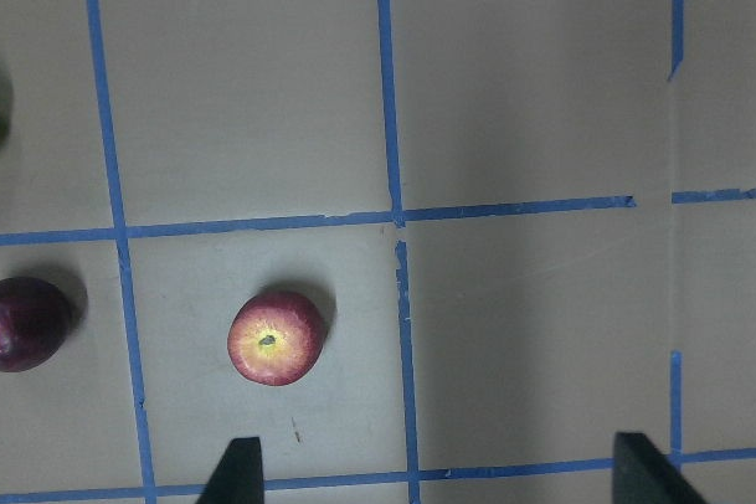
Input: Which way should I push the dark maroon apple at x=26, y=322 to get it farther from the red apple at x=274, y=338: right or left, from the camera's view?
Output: left
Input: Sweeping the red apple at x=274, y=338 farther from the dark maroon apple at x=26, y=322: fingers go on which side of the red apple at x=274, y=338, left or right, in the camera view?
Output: left
